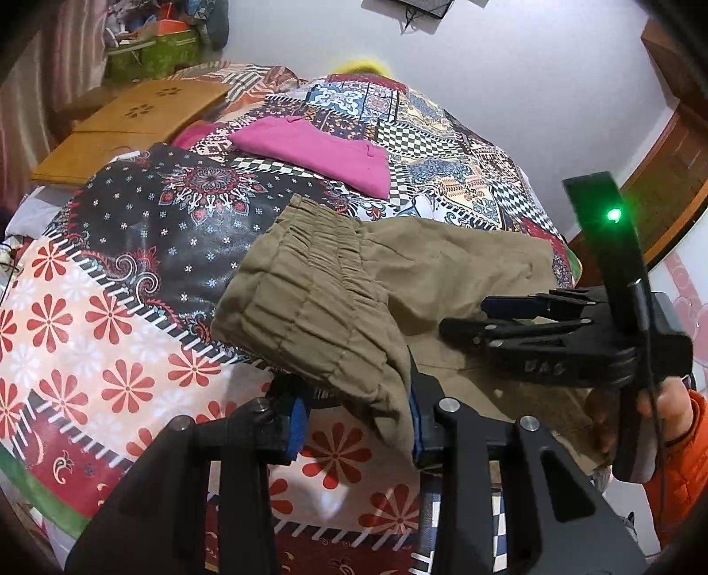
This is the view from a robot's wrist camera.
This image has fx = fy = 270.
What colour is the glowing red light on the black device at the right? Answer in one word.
Green

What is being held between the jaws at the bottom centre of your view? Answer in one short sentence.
It is a khaki garment with a gathered, elastic-looking section.

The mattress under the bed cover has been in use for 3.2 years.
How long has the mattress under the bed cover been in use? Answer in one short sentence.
It has been in use for 3.2 years.

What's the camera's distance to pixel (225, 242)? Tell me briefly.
Maybe 20.1 cm.

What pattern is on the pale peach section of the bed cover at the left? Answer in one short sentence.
It has a pattern of red and white flowers.

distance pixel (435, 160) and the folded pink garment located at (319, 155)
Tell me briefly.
Just about 23.4 cm.

